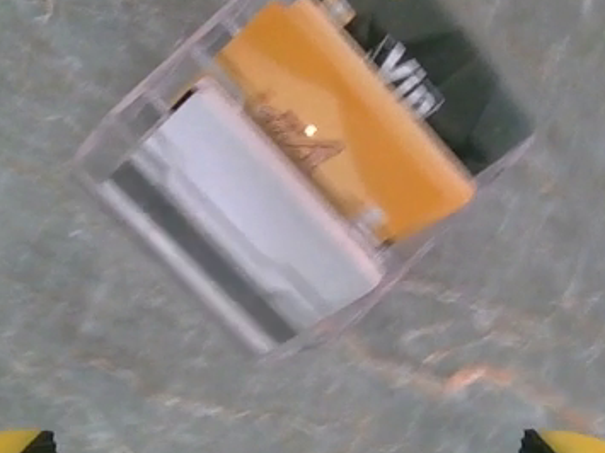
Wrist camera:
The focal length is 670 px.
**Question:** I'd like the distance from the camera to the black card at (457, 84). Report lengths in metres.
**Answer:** approx. 0.224 metres

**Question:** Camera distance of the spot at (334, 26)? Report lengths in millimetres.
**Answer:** approx. 209 millimetres

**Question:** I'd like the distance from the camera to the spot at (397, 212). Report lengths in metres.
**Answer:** approx. 0.228 metres

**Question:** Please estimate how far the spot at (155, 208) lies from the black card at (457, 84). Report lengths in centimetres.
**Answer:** approx. 11.1 centimetres

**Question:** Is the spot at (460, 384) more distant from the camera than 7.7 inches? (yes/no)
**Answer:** yes

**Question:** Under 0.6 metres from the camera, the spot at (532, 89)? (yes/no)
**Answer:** yes

